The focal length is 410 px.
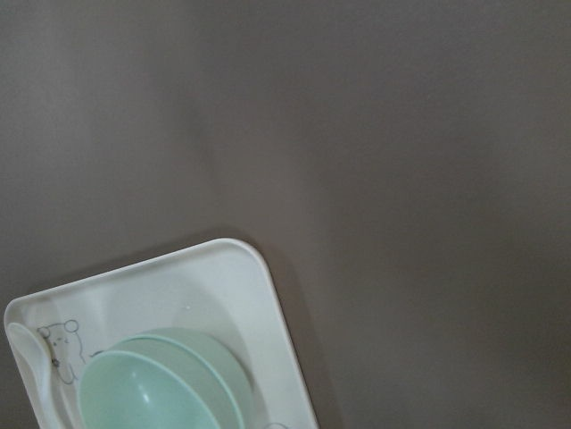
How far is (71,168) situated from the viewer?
36.3cm

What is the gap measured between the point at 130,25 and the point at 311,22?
0.147m

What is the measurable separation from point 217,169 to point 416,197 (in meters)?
0.146

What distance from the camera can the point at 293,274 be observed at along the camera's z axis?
30.5 cm

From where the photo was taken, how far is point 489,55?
23.9 cm

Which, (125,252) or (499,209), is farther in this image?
(125,252)

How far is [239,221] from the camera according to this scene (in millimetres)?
313

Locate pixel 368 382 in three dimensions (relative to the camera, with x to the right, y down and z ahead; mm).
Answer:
(59, 122, 298)

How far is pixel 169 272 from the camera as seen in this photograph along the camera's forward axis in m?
0.342

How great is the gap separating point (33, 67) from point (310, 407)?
0.368m

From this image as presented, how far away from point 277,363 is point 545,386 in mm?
180

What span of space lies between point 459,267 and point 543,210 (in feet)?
0.192

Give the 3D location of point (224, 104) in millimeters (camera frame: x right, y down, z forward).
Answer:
(-46, -80, 302)

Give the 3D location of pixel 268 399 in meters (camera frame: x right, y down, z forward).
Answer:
(-0.015, 0.147, 0.327)

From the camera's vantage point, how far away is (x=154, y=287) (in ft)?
1.146

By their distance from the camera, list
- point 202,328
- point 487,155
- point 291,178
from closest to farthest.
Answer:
point 487,155
point 291,178
point 202,328

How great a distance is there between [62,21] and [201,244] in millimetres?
220

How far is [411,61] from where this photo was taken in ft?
0.835

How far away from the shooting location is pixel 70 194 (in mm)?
368

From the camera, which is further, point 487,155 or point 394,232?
point 394,232

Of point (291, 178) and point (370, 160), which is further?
point (291, 178)

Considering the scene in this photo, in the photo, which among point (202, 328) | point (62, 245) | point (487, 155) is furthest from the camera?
point (62, 245)

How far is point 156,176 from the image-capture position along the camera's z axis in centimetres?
33.3
